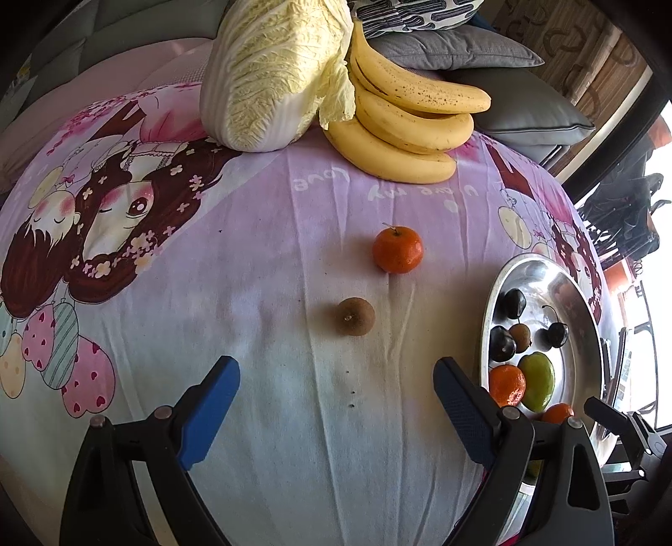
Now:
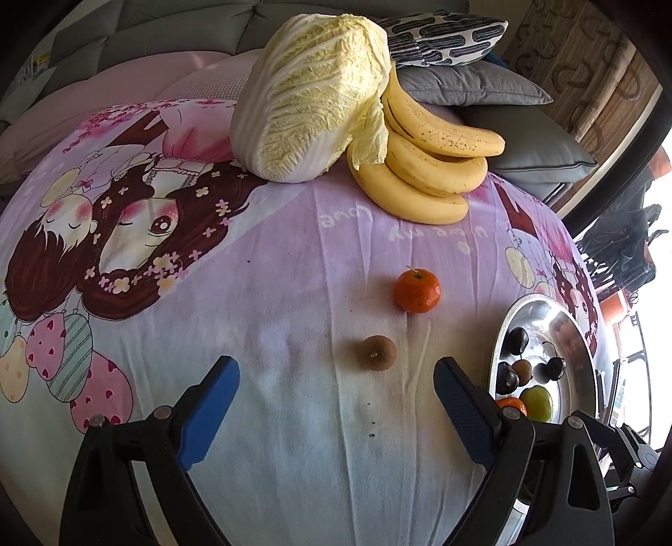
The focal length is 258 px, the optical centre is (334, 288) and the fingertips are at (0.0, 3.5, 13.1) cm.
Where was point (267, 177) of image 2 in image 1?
[240, 148]
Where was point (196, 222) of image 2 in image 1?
[170, 200]
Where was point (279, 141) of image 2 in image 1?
[244, 110]
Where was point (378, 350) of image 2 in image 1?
[352, 312]
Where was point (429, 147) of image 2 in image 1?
[406, 103]
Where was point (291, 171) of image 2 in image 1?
[261, 139]
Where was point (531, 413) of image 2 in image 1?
[530, 384]
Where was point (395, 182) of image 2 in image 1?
[371, 141]
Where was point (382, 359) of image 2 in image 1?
[357, 321]
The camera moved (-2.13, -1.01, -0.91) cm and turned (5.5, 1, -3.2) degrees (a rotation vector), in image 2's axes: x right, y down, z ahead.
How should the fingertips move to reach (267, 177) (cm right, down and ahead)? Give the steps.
Match in image 1: (240, 148)
Lens distortion: too large to triangulate
Estimated depth ≈ 22.1 cm
Right of the camera ≈ -6.3 cm
Down from the camera ≈ -10.5 cm
Offset = (right, down, depth) - fingertips = (-6.3, -10.5, 22.1) - (0.0, 3.5, 13.1) = (-6.3, -14.0, 9.0) cm
Would closing now pinch that exact spot? no
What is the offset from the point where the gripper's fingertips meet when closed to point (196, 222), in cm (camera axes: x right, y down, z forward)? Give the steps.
Match in image 1: (170, 200)
Lens distortion: too large to triangulate
Estimated depth ≈ 19.1 cm
Right of the camera ≈ -11.8 cm
Down from the camera ≈ -5.6 cm
Offset = (right, down, depth) - fingertips = (-11.8, -5.6, 19.1) - (0.0, 3.5, 13.1) = (-11.8, -9.1, 6.0) cm
Would closing now pinch that exact spot? no
